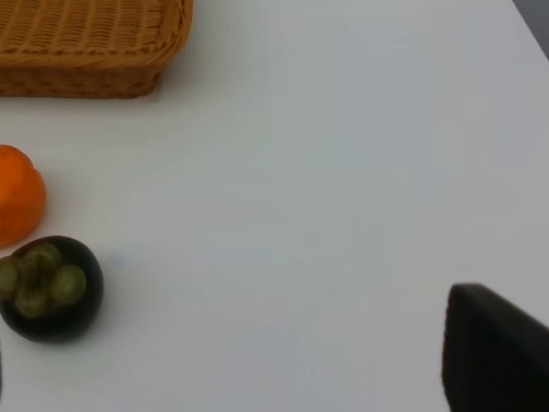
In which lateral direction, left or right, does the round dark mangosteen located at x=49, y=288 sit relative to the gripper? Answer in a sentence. The answer is left.
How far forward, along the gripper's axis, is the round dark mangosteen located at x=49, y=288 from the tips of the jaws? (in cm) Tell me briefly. 22.0 cm or so.
